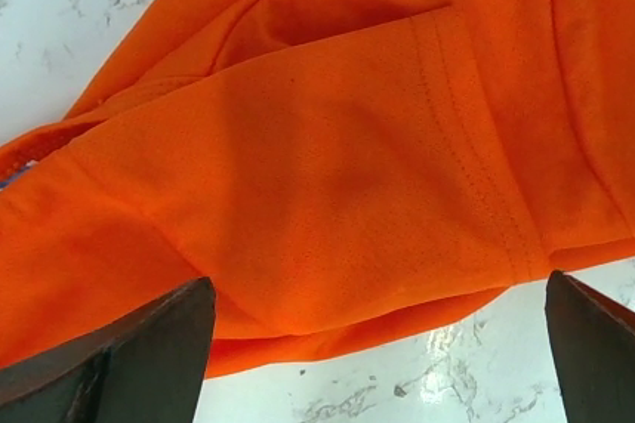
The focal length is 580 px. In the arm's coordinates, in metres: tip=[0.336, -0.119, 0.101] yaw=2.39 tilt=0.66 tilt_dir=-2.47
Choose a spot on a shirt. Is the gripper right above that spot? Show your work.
Shirt: pixel (391, 144)
Spot straight below the gripper: (364, 244)
Offset right in the image ~ 0.010 m
Offset up in the image ~ 0.034 m
Image right, in the arm's axes = (cos(yaw), sin(yaw)) = (cos(2.39), sin(2.39)) = (-0.731, 0.683)
Image up, in the arm's axes = (-sin(yaw), cos(yaw)) = (-0.683, -0.731)
Move = offset right * image right + offset up * image up = 0.010 * (-0.731, 0.683) + 0.034 * (-0.683, -0.731) = (-0.031, -0.018) m
Goal = tip + move = (0.336, -0.119) + (-0.031, -0.018) = (0.305, -0.137) m
Length of the move = sqrt((-0.031)**2 + (-0.018)**2) = 0.036 m
Lined up (within 0.02 m)? 0.036 >= 0.02, so no
